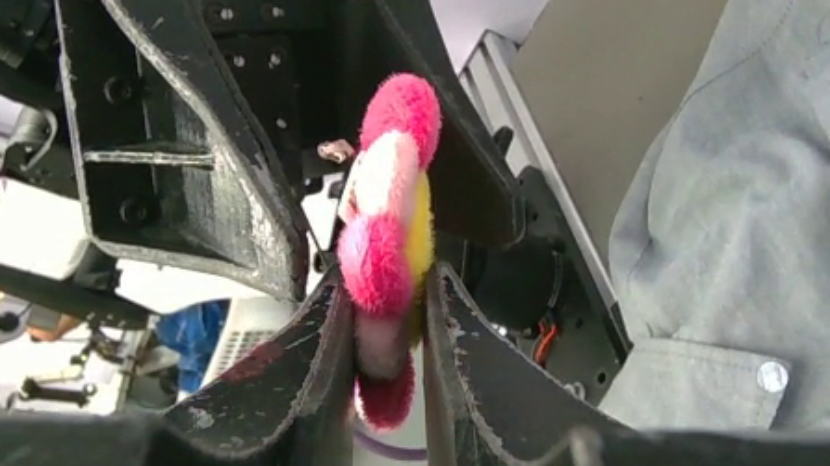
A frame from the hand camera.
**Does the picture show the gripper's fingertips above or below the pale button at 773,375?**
Above

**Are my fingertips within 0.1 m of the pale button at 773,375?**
No

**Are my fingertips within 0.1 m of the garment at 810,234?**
No

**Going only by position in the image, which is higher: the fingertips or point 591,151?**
Point 591,151

